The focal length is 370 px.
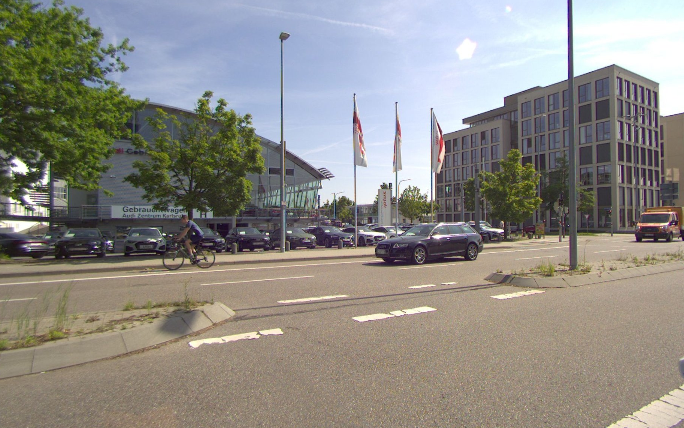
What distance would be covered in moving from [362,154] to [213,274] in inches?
529

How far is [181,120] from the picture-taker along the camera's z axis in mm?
17364

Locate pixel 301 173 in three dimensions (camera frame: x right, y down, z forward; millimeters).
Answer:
(-4708, -4544, 42925)

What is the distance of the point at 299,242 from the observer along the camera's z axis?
21.9 meters

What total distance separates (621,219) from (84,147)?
7442 centimetres

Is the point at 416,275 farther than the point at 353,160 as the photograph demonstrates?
No

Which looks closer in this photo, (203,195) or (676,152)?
(203,195)

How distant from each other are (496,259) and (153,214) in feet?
92.7

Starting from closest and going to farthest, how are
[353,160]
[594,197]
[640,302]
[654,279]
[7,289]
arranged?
[640,302] < [7,289] < [654,279] < [353,160] < [594,197]

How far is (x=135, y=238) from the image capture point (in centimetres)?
1726

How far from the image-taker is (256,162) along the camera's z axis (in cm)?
1913

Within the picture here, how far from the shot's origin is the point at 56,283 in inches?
358

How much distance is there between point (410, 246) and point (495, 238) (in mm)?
16815

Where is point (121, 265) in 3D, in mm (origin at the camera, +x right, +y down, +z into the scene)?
(-7466, 1678, 12436)

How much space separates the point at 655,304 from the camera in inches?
247

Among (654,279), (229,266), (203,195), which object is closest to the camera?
(654,279)

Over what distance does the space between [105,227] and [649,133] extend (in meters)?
87.0

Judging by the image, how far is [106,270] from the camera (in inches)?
465

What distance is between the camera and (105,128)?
47.8 feet

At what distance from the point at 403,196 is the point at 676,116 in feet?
216

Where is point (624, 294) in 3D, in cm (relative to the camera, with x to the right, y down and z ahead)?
(529, 144, 695)

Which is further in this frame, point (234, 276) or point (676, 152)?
point (676, 152)

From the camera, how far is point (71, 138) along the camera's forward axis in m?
13.7
